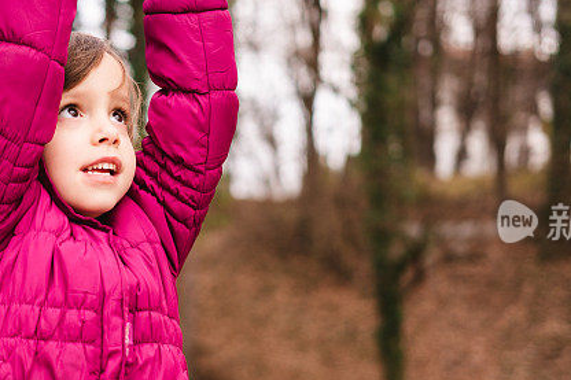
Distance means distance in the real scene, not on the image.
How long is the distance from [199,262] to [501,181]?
6.24 m

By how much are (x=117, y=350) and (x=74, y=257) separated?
170 millimetres

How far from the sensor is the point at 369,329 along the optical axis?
19287mm

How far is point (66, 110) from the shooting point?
6.43 ft

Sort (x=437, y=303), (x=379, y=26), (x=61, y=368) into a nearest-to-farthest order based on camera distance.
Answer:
(x=61, y=368) < (x=379, y=26) < (x=437, y=303)

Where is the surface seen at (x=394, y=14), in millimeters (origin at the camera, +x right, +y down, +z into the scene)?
(1610, -2595, 16496)

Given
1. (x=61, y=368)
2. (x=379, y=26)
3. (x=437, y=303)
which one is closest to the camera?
(x=61, y=368)

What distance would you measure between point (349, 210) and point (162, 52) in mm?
19091

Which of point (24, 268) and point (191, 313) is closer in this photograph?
point (24, 268)

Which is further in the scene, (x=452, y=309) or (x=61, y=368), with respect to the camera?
(x=452, y=309)

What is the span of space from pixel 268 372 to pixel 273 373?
0.36 feet

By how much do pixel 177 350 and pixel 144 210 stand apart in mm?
314

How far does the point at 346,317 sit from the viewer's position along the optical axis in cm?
1975

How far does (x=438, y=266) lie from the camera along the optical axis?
806 inches

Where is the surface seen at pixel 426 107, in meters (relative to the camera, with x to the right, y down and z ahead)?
(3.29, -1.93, 26.11)

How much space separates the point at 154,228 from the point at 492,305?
17.5m

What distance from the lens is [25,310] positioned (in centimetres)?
173

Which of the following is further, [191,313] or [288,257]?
[288,257]

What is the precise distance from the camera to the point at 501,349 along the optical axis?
17.9m

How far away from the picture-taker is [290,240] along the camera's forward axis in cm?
2221

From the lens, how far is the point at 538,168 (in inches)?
883

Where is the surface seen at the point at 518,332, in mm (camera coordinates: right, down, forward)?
(3803, 2337, 18156)

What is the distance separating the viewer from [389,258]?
16844 mm
